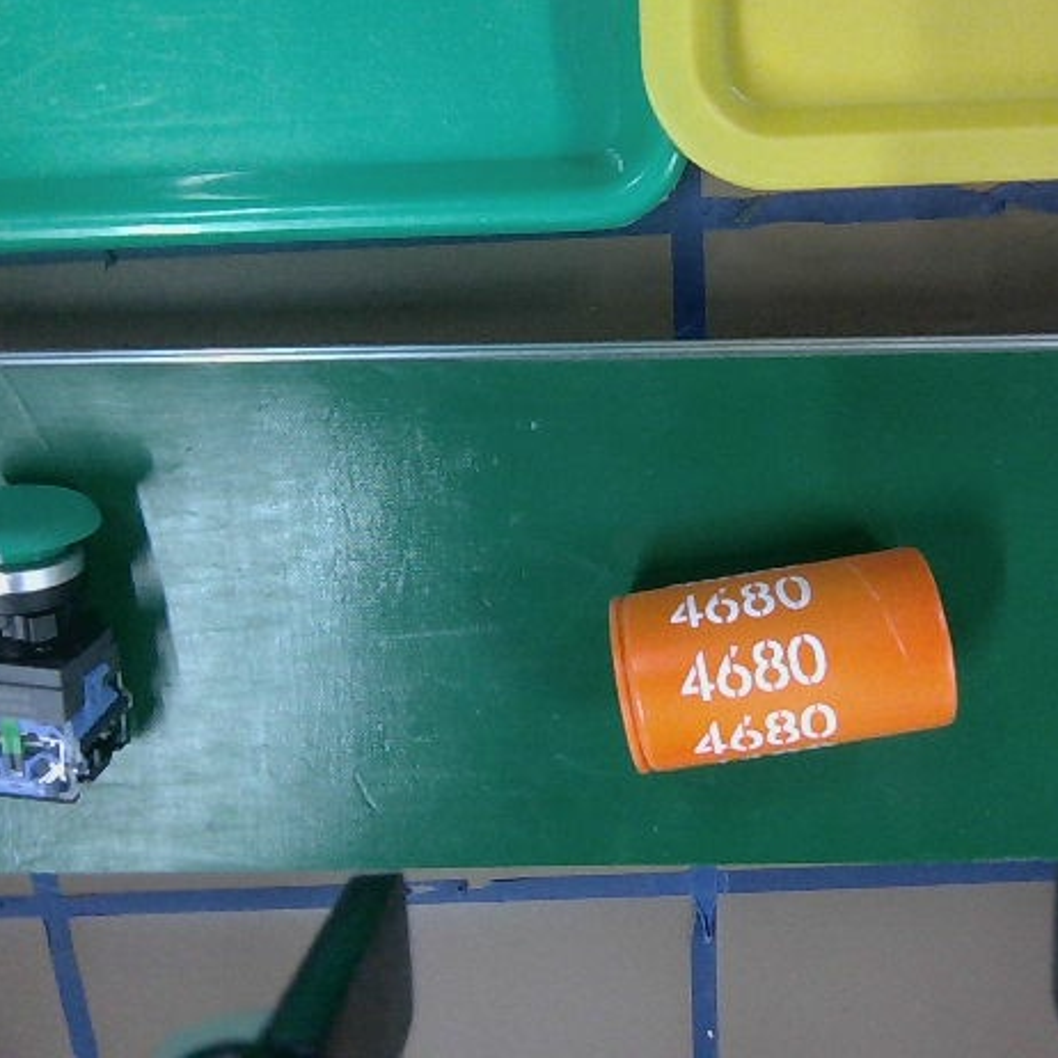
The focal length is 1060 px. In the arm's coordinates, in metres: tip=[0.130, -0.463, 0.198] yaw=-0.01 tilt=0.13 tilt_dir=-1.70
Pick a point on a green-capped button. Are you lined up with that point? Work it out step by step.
Green-capped button: at (12, 525)
Going straight down, the gripper lands at: (704, 673)
Error right in the image ≈ -0.172 m
Error up in the image ≈ 0.032 m
Image right, in the arm's axes = (cos(yaw), sin(yaw)) = (cos(-0.01), sin(-0.01)) = (1.000, -0.010)
Image up, in the arm's axes = (-sin(yaw), cos(yaw)) = (0.010, 1.000)
Move = error right * image right + error up * image up = -0.172 * (1.000, -0.010) + 0.032 * (0.010, 1.000) = (-0.172, 0.034) m
New position = tip + move = (0.130, -0.463) + (-0.172, 0.034) = (-0.042, -0.429) m
Distance to move = sqrt((-0.172)^2 + 0.034^2) = 0.175 m
Lined up (within 0.02 m)? 0.175 >= 0.02, so no
